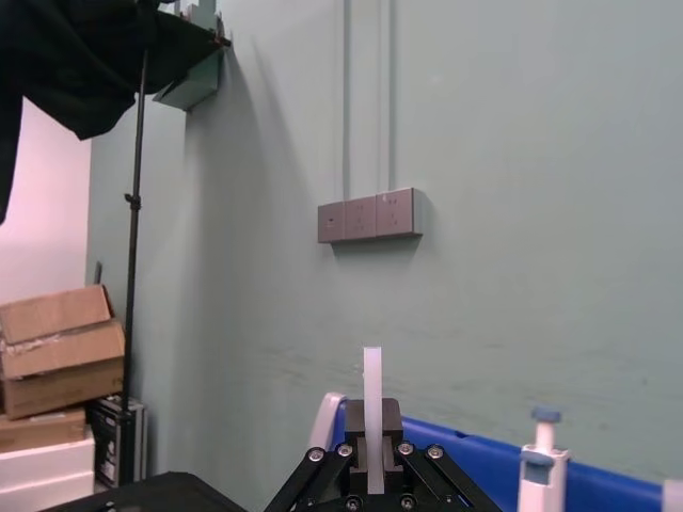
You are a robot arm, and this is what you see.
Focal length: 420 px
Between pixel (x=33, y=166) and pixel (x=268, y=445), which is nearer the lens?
The nearer to the camera, of pixel (x=268, y=445) and pixel (x=33, y=166), is pixel (x=268, y=445).
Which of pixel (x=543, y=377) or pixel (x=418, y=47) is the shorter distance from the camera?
Between pixel (x=543, y=377) and pixel (x=418, y=47), the one that comes first in depth is pixel (x=543, y=377).
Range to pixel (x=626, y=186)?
The distance from the camera to pixel (x=626, y=186) is 58 centimetres.
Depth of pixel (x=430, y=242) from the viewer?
The distance from the camera to pixel (x=430, y=242) comes out to 80 centimetres.
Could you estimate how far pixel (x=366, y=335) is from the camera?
The photo places pixel (x=366, y=335) at a depth of 90 centimetres.
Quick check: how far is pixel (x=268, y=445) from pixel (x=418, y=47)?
The real-world distance between pixel (x=268, y=445) and pixel (x=418, y=47) is approximately 103 centimetres.
